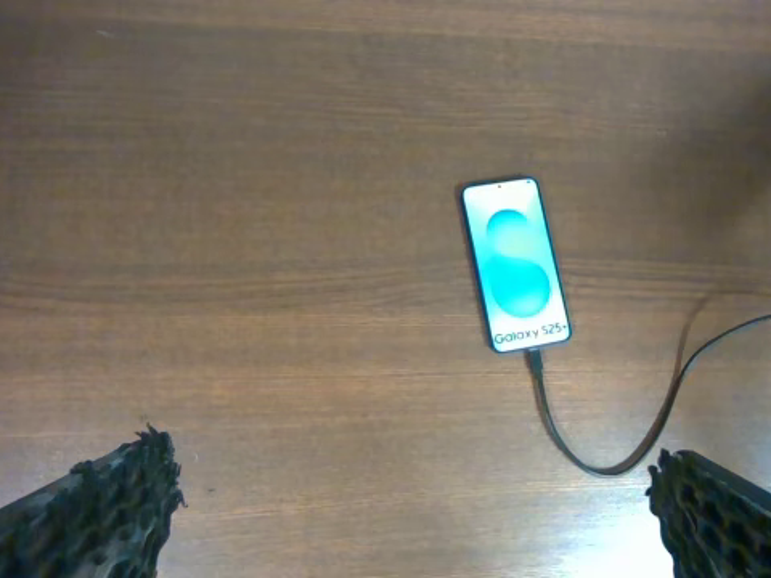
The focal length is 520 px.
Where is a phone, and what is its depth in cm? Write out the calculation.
Pixel: (505, 211)
Edges: (498, 181), (533, 348)
Apparent size = √((533 - 498)² + (348 - 181)²) = 171 px
Physical size ≈ 16.0 cm
Depth = focal length × physical size / apparent size = 520 × 16.0 / 171 = 48.7 cm
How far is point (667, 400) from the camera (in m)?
0.49
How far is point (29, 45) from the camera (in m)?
0.47
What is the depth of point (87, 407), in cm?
42.6
